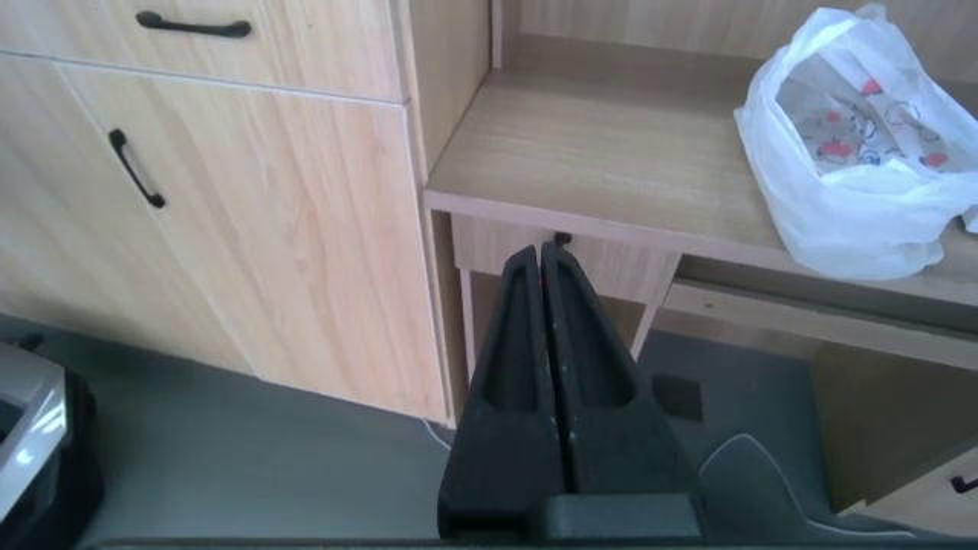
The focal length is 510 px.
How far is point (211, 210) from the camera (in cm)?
63.7
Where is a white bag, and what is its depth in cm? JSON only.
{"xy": [861, 138], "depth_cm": 62.4}
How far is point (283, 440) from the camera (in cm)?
104.9
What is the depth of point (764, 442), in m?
1.040
